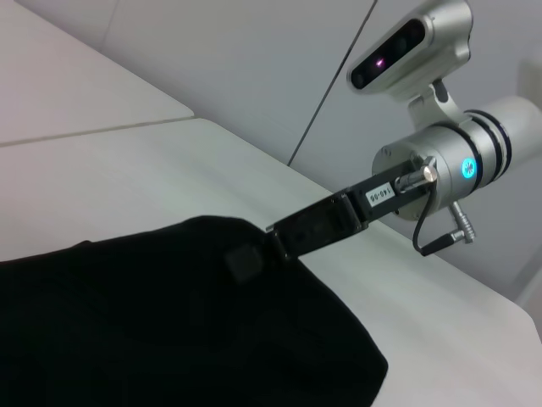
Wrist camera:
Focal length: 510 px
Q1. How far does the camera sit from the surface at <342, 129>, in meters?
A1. I'd estimate 0.795 meters.

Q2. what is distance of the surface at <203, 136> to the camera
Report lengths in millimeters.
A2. It's roughly 754 millimeters from the lens.

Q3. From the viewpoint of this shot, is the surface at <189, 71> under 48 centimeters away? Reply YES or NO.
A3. NO

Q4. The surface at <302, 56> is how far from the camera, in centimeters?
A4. The camera is 78.4 centimeters from the surface at <302, 56>.

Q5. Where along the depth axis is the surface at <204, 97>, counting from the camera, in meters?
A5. About 0.849 meters from the camera.

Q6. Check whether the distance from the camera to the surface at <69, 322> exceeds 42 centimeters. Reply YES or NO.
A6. NO

